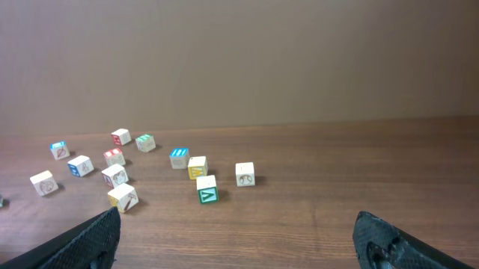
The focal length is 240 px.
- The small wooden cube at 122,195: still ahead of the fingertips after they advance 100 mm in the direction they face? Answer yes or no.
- Yes.
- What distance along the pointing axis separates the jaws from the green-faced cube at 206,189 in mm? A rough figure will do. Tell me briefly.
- I'd say 229 mm.
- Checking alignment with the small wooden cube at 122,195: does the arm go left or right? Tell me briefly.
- Left, that's it.
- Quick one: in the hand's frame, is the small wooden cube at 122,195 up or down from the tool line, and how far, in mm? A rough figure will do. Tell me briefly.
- Shift 167 mm down.
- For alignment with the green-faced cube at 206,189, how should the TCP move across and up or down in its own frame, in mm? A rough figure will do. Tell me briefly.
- Move the gripper 48 mm left and 159 mm down.
